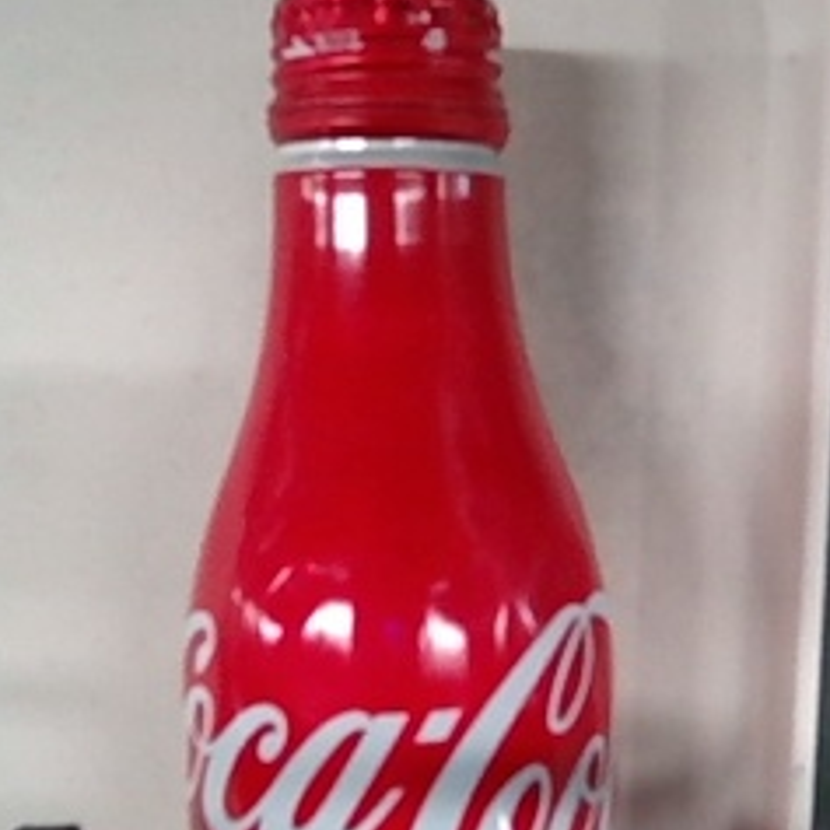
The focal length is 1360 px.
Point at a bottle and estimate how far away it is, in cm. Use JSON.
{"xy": [400, 702], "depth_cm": 13.5}
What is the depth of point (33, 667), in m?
0.193
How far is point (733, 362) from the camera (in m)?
0.189
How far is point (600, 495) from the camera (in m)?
0.191
